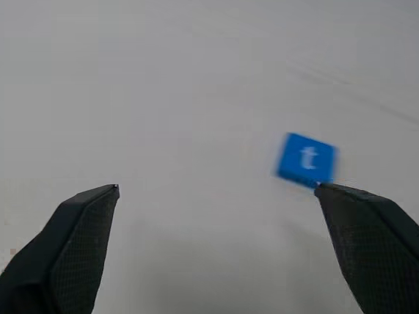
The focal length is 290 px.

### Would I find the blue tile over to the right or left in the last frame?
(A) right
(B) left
A

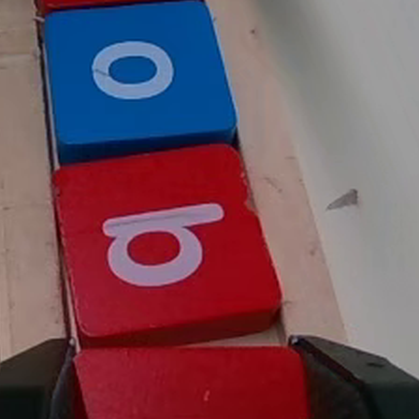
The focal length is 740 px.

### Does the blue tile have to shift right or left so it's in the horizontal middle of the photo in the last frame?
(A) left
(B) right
B

